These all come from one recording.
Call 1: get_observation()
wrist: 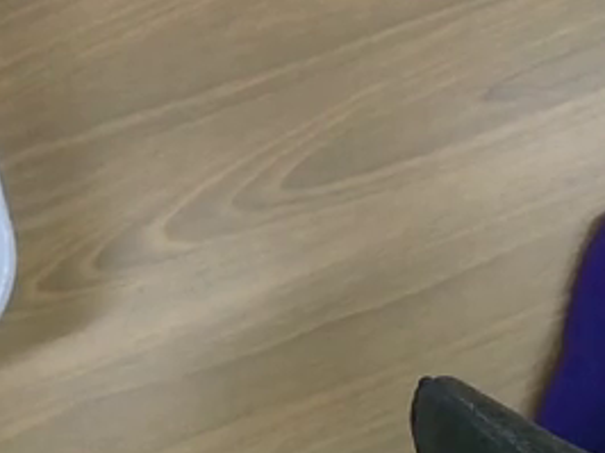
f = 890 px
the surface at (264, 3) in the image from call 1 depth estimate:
41.1 centimetres.
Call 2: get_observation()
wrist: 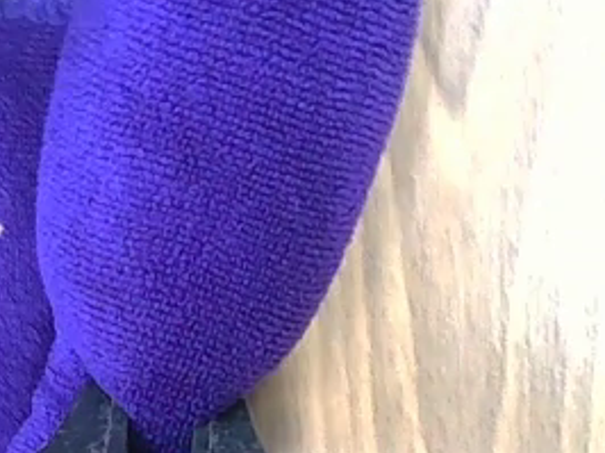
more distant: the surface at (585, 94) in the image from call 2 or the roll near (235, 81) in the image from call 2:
The surface at (585, 94) in the image from call 2.
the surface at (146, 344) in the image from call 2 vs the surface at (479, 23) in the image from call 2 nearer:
The surface at (146, 344) in the image from call 2.
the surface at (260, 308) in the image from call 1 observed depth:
39.9 centimetres.
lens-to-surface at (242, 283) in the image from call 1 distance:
40.0 centimetres.
